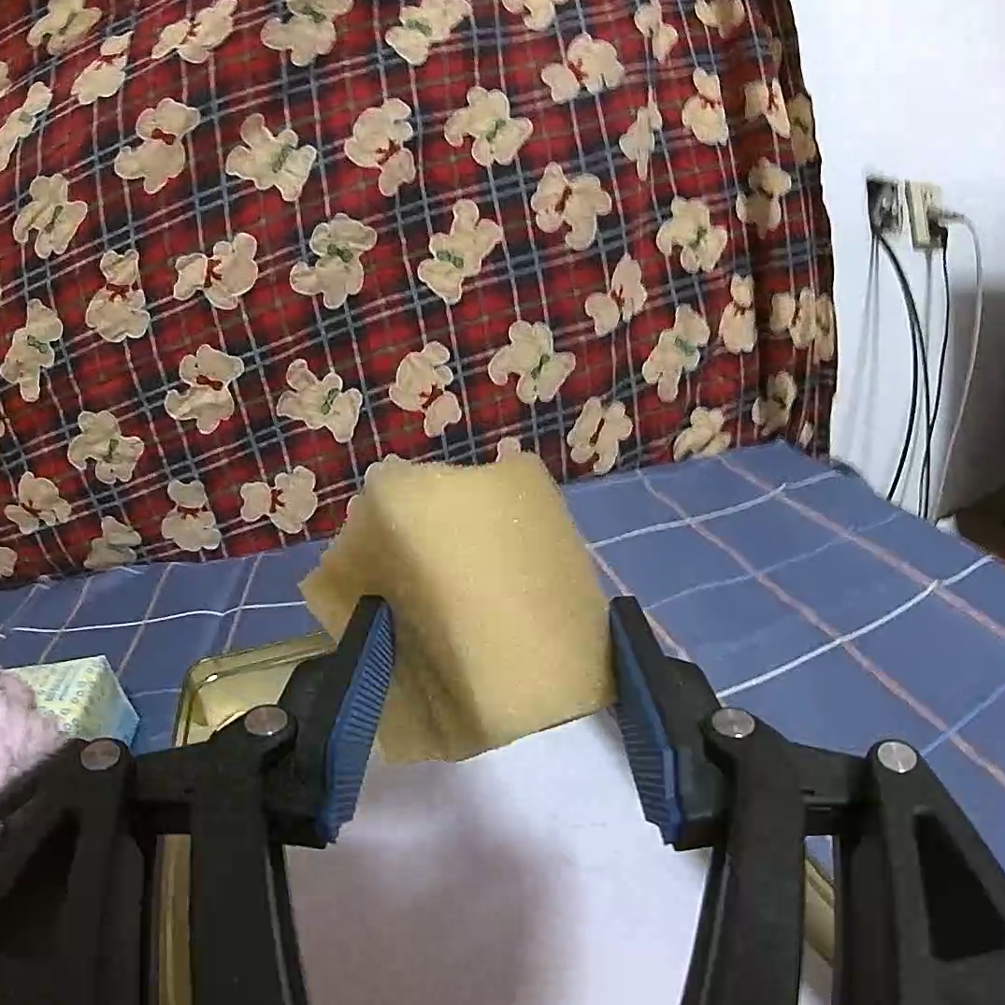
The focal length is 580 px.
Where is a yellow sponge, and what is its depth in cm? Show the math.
Pixel: (483, 567)
Edge pixels: (404, 462), (508, 742)
Span in the image = √((508 − 404)² + (742 − 462)²) = 299 px
Physical span ≈ 5.6 cm
Distance from the camera = focal length × physical span / span in the image = 580 × 5.6 / 299 = 10.9 cm
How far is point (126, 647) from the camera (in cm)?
35.0
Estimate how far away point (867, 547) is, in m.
0.355
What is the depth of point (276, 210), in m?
0.398
